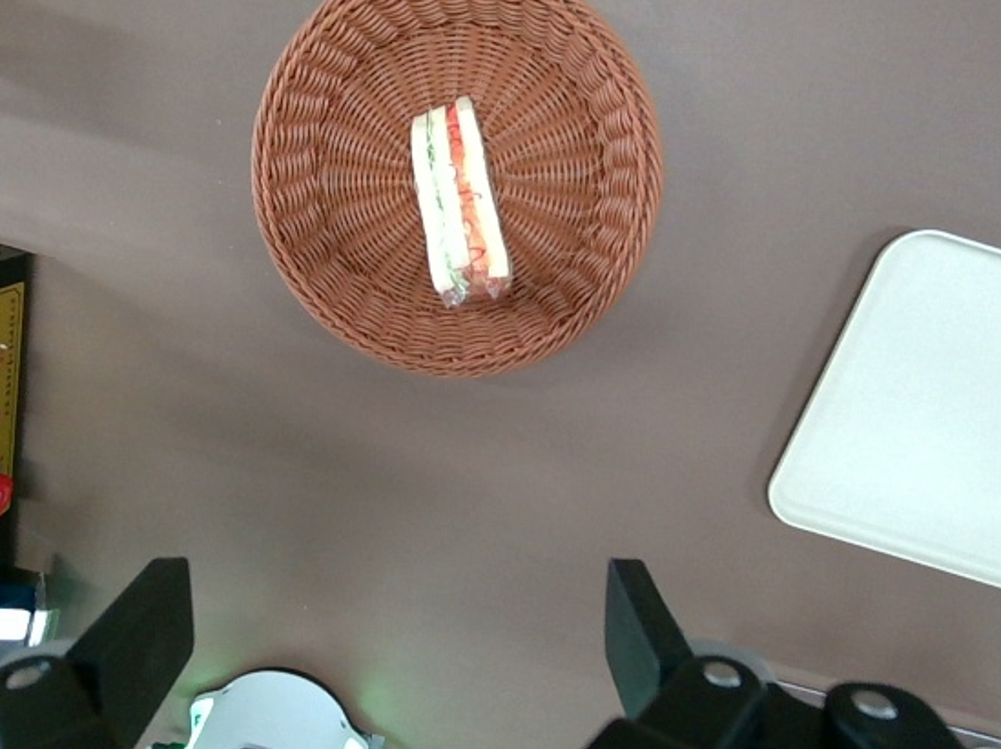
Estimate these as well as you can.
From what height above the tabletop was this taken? 56.8 cm
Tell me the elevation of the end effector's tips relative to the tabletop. 42.9 cm
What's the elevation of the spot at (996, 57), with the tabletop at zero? 0.0 cm
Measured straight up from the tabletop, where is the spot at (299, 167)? 2.8 cm
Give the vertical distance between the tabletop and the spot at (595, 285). 4.8 cm
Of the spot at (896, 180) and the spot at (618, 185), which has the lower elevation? the spot at (896, 180)
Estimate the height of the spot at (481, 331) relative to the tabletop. 2.8 cm
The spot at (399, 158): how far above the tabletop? 1.8 cm
